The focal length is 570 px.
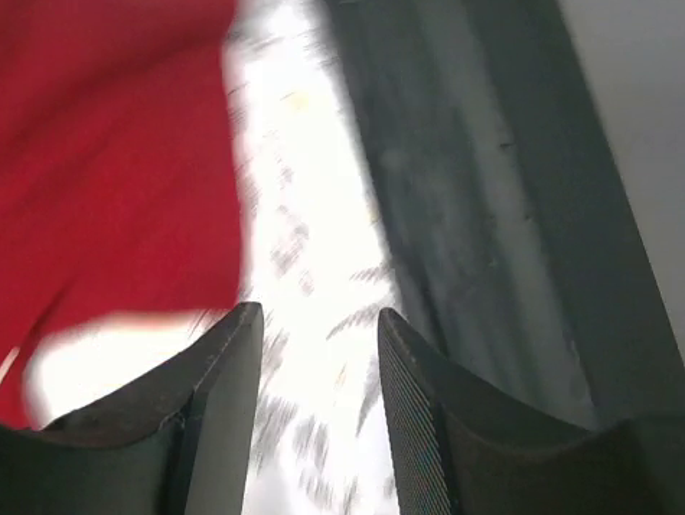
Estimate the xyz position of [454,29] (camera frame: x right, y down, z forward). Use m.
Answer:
(0.058, -0.117, 0.290)

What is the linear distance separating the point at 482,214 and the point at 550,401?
0.311 ft

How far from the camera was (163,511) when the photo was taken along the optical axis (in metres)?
0.063

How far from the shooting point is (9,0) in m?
0.242

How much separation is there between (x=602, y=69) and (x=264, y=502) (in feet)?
0.906

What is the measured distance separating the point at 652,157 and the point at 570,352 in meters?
0.117

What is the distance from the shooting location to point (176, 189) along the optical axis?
9.70 inches

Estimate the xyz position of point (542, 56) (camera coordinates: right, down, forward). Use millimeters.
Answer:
(105, -106, 299)

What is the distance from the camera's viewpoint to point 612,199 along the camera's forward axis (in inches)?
11.64

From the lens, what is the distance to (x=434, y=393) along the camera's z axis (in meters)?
0.088

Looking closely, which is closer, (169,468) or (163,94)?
(169,468)

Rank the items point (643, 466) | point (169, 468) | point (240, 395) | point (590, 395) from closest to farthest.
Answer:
1. point (643, 466)
2. point (169, 468)
3. point (240, 395)
4. point (590, 395)

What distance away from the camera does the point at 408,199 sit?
0.271m

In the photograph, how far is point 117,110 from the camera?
0.801 ft

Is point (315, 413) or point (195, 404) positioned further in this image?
point (315, 413)

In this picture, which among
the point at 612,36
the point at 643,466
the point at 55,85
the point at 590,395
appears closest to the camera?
the point at 643,466

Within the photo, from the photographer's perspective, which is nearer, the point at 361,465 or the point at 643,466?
the point at 643,466

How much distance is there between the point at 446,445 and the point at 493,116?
248 mm

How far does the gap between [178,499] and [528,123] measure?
0.269 metres

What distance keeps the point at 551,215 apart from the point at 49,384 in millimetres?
243

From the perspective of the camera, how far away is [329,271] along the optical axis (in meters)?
0.258

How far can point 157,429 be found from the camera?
6.9cm

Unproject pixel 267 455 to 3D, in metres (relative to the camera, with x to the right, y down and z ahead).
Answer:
(-0.032, 0.084, 0.240)
